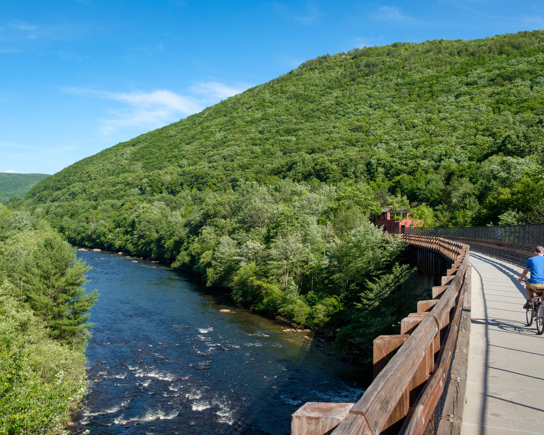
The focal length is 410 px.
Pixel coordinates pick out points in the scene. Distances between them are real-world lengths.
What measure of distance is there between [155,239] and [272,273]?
146ft

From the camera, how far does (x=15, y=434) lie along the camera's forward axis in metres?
15.8

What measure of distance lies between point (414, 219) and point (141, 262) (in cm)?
4991

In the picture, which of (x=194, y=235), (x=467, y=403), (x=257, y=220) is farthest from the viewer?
(x=194, y=235)

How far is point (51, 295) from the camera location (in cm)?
2952

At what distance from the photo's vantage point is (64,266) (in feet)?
103

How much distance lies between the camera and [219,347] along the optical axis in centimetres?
2634

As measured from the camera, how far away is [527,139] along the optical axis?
75763 millimetres

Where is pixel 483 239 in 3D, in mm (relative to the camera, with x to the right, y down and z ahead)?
(19089, 2032, 36942)

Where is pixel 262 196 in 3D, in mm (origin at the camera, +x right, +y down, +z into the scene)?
(-1468, -3184, 61290)

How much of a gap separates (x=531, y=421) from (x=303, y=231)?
41205 mm

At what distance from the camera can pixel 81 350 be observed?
25.3 meters

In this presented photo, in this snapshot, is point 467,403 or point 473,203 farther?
point 473,203

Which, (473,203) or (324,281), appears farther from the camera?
(473,203)

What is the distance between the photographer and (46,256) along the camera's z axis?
31.2 meters

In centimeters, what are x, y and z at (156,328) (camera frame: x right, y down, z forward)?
(-850, 814, 3007)

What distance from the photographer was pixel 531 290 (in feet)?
32.8

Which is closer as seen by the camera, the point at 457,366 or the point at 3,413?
the point at 457,366

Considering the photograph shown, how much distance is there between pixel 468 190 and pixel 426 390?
261ft

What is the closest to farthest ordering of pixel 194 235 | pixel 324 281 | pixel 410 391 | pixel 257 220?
pixel 410 391 < pixel 324 281 < pixel 257 220 < pixel 194 235

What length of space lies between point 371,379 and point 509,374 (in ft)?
57.9

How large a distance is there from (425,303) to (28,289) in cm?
3189

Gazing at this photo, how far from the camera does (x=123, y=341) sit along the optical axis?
2755 centimetres
